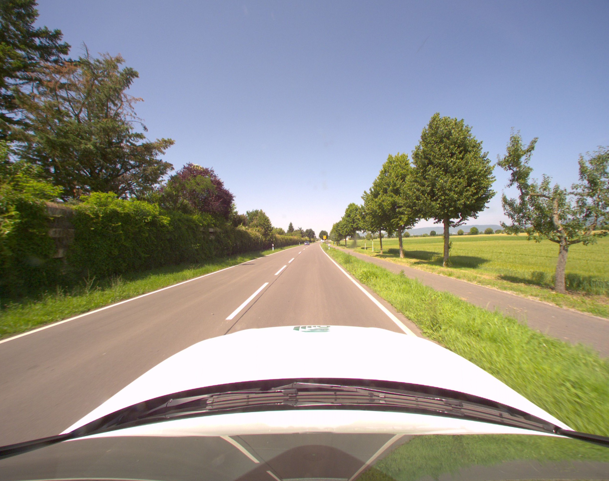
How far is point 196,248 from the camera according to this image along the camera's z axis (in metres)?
13.2

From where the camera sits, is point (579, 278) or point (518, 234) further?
point (579, 278)

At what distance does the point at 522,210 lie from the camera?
10474 mm

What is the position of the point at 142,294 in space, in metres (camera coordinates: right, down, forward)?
(-5.00, 1.65, 6.86)

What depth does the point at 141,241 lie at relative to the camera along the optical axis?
32.6 feet

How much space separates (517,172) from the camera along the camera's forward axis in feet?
31.4

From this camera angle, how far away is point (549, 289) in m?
9.62

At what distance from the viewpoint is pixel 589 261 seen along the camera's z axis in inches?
629

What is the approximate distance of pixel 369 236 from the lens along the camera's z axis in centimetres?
4793

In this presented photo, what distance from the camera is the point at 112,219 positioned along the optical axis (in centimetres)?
860

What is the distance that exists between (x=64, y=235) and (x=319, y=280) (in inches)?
328

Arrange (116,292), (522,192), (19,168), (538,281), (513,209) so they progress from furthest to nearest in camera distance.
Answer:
(538,281), (513,209), (522,192), (19,168), (116,292)

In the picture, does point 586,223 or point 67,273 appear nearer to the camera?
point 67,273

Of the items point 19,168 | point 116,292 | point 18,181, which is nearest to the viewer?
point 116,292

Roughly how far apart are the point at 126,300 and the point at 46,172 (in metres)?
7.84

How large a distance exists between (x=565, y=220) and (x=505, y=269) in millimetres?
7390

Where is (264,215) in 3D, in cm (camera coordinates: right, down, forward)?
(-755, -392, 3890)

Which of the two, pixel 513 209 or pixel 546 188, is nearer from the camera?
pixel 546 188

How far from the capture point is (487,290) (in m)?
8.79

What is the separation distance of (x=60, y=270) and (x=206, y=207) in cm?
1437

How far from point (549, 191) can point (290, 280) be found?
1089cm

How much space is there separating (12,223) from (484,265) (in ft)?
77.7

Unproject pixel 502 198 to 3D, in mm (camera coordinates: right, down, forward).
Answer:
(9686, -2030, 11413)
